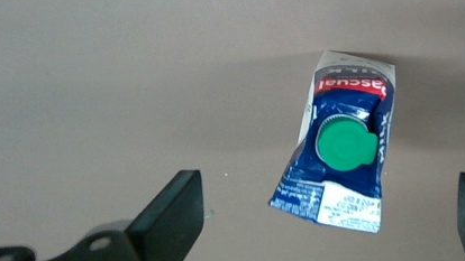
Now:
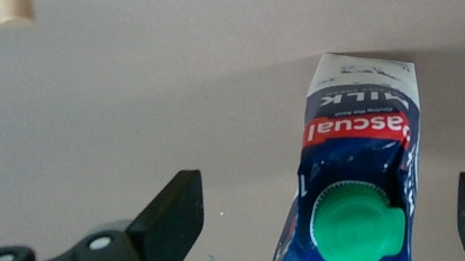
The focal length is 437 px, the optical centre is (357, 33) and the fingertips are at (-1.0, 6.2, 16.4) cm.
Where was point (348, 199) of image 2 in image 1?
[342, 123]
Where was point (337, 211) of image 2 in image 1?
[334, 131]
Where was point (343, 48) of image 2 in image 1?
[341, 48]
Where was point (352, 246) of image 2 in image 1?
[341, 154]
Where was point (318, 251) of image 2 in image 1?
[319, 156]
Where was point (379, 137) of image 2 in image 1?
[365, 90]
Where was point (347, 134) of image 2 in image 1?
[345, 87]
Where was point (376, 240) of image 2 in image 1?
[358, 152]
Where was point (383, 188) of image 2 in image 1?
[365, 123]
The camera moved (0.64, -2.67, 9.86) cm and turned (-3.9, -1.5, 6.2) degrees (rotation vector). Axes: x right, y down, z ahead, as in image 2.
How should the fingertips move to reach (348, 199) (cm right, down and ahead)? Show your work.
In image 1: (342, 123)
Lens distortion: small
Corrected for the turn = (342, 123) rotated by (3.9, 1.5, -6.2) degrees = (362, 93)
Parallax in y = 93 - 199 = -106 px
Pixels from centre = 93 - 33 = 60 px
Depth = (focal length · move down - pixels from centre · move ahead) / parallax = (437 · (-2.67) - 60 · 9.86) / (-106) = (-1166.79 - 591.6) / (-106) = -1758.39 / (-106) = 16.6 cm
Right of the camera = (x - centre x) · depth / focal length = (348 - 357) · 16.6 / 437 = -0.3 cm
Down from the camera = (y - centre y) · depth / focal length = (199 - 33) · 16.6 / 437 = 6.3 cm
From the fingertips = (right, down, depth) - fingertips = (-0.3, 6.3, 16.6) - (-1.0, 6.2, 16.4) = (0.7, 0.1, 0.2) cm
Between the fingers? yes
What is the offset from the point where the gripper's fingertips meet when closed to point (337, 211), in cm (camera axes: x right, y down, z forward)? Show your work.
In image 1: (334, 131)
Lens distortion: small
Corrected for the turn = (334, 131) rotated by (3.9, 1.5, -6.2) degrees = (355, 101)
Parallax in y = 101 - 211 = -110 px
Pixels from centre = 101 - 33 = 68 px
Depth = (focal length · move down - pixels from centre · move ahead) / parallax = (437 · (-2.67) - 68 · 9.86) / (-110) = (-1166.79 - 670.48) / (-110) = -1837.27 / (-110) = 16.7 cm
Right of the camera = (x - centre x) · depth / focal length = (337 - 357) · 16.7 / 437 = -0.8 cm
Down from the camera = (y - centre y) · depth / focal length = (211 - 33) · 16.7 / 437 = 6.8 cm
From the fingertips = (right, down, depth) - fingertips = (-0.8, 6.8, 16.7) - (-1.0, 6.2, 16.4) = (0.2, 0.6, 0.3) cm
Between the fingers? yes
